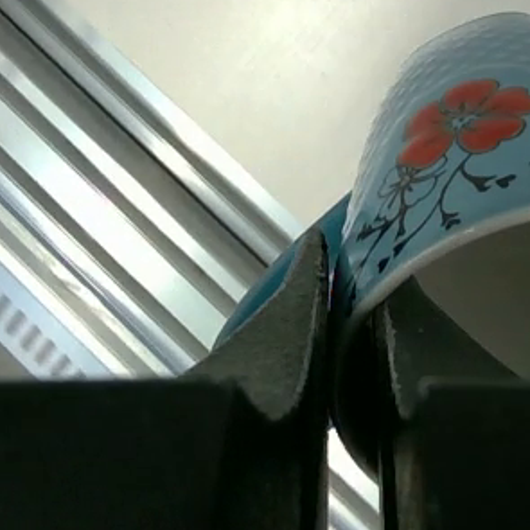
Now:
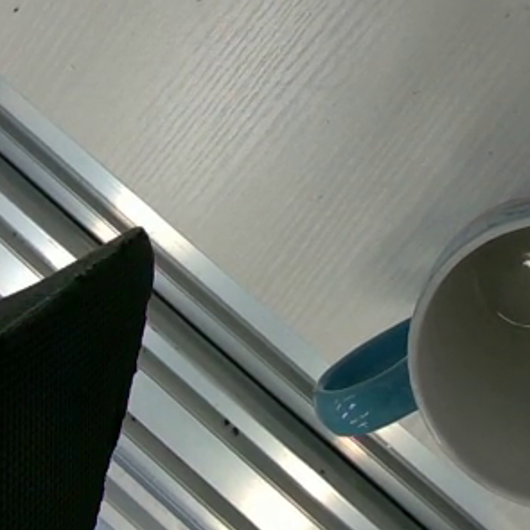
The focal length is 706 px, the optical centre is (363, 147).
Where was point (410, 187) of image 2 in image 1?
hidden
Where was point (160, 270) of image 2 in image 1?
[260, 232]
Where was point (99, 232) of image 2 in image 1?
[200, 191]
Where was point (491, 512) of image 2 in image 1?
out of view
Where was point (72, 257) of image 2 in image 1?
[174, 216]
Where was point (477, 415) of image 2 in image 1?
out of view
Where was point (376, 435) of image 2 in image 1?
hidden
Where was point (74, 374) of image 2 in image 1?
on the gripper
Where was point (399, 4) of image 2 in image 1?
out of view
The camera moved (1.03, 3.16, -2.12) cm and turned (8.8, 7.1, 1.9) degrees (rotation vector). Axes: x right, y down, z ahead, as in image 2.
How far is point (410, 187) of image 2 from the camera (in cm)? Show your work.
In image 1: hidden, so can't triangulate
Depth ~ 28.9 cm
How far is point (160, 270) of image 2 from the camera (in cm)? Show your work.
In image 1: (260, 232)
Lens distortion: small
With the camera's turn undone = (260, 232) rotated by (-8.8, -7.1, -1.9) degrees = (168, 354)
Disparity in y = 354 - 270 = 84 px
Pixels from centre = 354 - 147 = 207 px
Depth = (focal length * move down - pixels from centre * move ahead) / disparity = (706 * 3.16 - 207 * (-2.12)) / 84 = (2230.96 - (-438.84)) / 84 = 2669.8 / 84 = 31.8 cm
